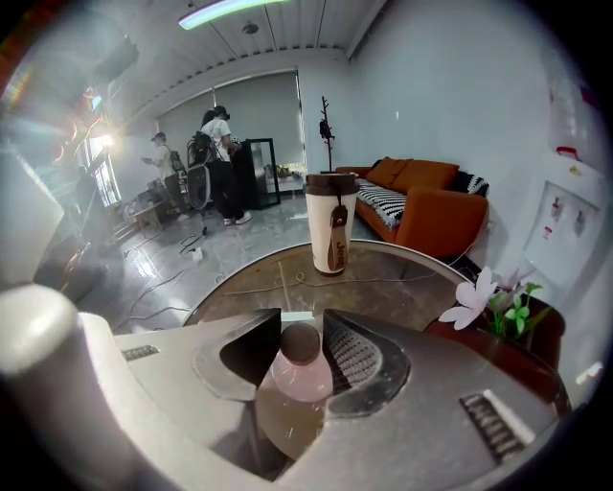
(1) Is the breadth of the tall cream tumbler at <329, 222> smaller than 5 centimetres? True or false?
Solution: false
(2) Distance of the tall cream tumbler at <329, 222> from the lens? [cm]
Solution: 20.5 centimetres
